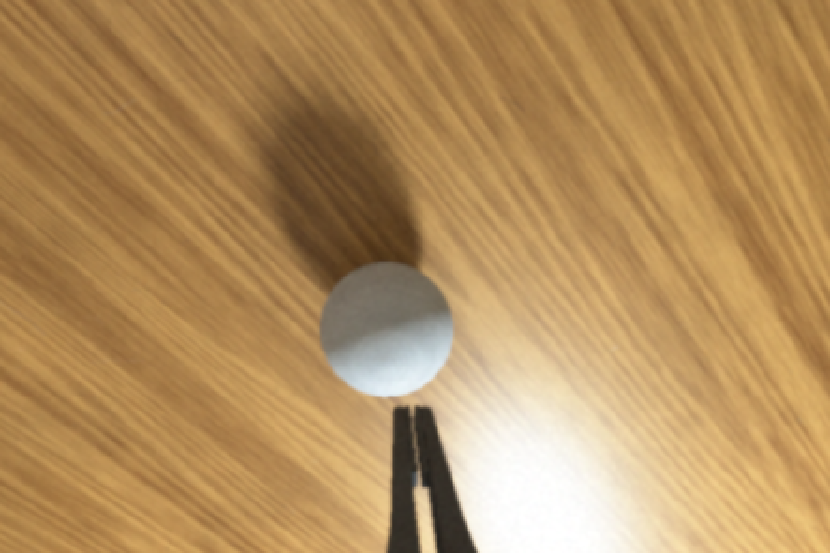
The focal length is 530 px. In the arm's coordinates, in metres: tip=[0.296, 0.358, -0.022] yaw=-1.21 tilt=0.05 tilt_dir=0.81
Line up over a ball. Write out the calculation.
Ball: pixel (386, 328)
Where the gripper would land: (404, 334)
Error right in the image ≈ -0.007 m
Error up in the image ≈ 0.002 m
Image right, in the arm's axes = (cos(yaw), sin(yaw)) = (cos(-1.21), sin(-1.21)) = (0.353, -0.936)
Image up, in the arm's axes = (-sin(yaw), cos(yaw)) = (0.936, 0.353)
Move = error right × image right + error up × image up = -0.007 × (0.353, -0.936) + 0.002 × (0.936, 0.353) = (-0.001, 0.007) m
Target = tip + move = (0.296, 0.358) + (-0.001, 0.007) = (0.295, 0.365) m
Distance to move = √((-0.001)² + 0.007²) = 0.007 m
Lined up to begin with (within 0.02 m)? 0.007 < 0.02, so yes
